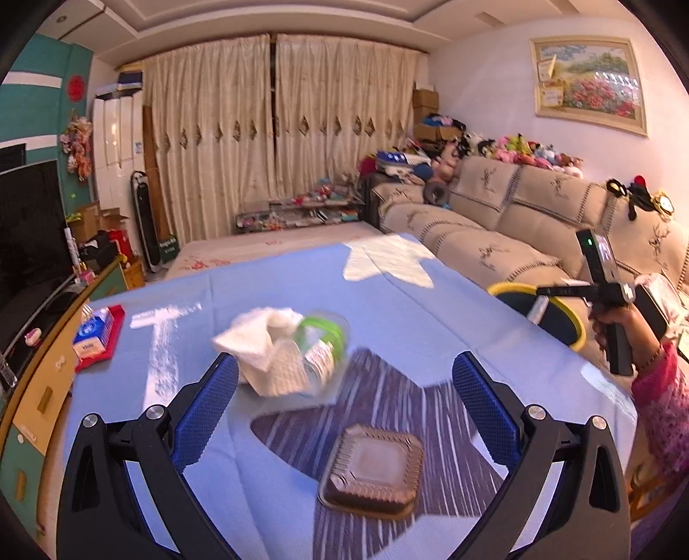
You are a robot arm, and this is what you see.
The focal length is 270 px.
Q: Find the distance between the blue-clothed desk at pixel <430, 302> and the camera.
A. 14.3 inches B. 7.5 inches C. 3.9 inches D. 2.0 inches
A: A. 14.3 inches
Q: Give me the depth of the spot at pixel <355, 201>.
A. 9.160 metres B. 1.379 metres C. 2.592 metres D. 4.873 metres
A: C. 2.592 metres
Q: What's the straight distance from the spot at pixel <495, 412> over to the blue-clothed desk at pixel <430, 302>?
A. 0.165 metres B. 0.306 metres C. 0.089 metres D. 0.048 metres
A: B. 0.306 metres
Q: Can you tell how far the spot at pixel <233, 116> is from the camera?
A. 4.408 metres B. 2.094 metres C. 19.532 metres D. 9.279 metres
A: B. 2.094 metres
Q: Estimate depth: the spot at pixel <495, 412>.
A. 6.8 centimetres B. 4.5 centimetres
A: A. 6.8 centimetres
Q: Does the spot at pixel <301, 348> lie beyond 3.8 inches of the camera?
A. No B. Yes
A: B. Yes
